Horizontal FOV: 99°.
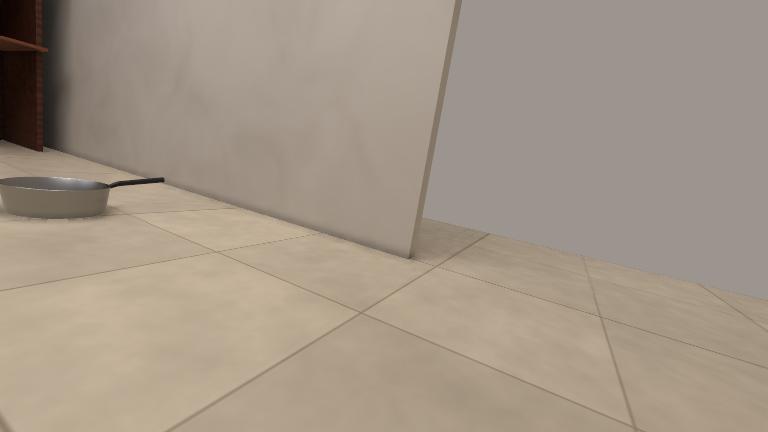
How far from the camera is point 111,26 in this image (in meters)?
2.048

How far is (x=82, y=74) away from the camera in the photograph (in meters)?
2.271

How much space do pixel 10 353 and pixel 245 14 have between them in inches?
60.08

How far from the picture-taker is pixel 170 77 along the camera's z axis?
5.891 ft

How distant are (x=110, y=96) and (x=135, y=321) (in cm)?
225.3

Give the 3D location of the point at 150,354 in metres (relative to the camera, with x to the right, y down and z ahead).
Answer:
(-0.346, 0.205, 0.487)

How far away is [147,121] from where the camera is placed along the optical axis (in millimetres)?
1932

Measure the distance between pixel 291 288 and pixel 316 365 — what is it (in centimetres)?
29.7

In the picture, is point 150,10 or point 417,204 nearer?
point 417,204

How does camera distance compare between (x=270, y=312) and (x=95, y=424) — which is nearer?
(x=95, y=424)

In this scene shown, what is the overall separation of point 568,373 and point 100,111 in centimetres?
290.2

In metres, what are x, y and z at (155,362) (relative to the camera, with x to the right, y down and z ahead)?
(-0.328, 0.210, 0.473)

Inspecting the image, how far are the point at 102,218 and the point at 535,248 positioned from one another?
190.7 centimetres

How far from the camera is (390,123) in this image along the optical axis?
1.190 meters

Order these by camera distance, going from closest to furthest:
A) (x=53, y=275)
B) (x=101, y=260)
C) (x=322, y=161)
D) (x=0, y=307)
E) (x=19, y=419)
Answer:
(x=19, y=419) < (x=0, y=307) < (x=53, y=275) < (x=101, y=260) < (x=322, y=161)

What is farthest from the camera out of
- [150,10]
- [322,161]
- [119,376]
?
[150,10]

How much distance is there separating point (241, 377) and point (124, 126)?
2.269 metres

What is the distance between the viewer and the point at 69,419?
1.196 ft

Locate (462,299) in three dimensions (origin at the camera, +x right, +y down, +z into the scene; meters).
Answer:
(0.215, 0.228, 0.901)

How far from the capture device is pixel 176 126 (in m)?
1.801

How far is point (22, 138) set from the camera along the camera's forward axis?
2447mm

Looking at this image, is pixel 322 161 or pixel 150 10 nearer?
pixel 322 161

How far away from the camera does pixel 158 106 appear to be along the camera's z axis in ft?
6.130
